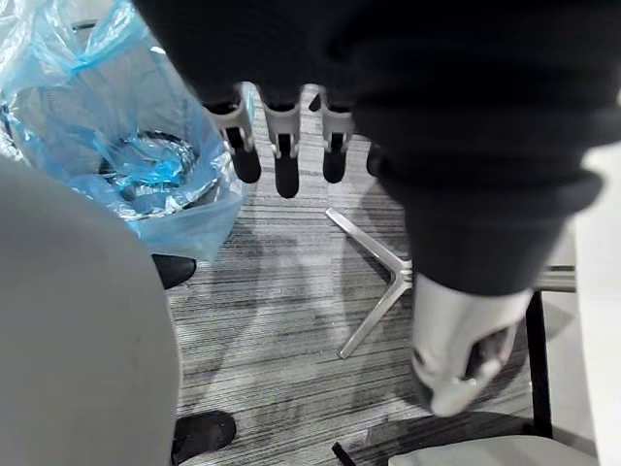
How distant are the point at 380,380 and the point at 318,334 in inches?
7.73

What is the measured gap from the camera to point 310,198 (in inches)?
26.32

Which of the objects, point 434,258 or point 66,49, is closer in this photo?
point 434,258

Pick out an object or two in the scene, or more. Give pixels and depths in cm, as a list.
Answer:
- small bin (199, 216): 31.2 cm

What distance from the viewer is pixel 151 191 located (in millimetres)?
521

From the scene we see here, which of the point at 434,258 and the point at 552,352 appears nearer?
the point at 434,258

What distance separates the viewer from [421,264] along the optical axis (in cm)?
6.4

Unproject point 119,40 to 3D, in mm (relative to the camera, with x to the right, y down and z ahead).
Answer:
(-166, -165, 240)

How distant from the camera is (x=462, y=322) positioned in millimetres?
63

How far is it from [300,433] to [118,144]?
642mm

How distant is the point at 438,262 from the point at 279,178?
130mm

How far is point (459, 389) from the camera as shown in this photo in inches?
2.90

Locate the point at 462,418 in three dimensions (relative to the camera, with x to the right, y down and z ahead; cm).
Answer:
(37.4, 47.0, 77.6)

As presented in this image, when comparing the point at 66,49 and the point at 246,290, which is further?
the point at 246,290

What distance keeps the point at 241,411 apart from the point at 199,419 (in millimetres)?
75

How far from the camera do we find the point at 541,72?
0.135ft

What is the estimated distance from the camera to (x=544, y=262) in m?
0.055

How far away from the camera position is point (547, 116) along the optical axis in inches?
1.70
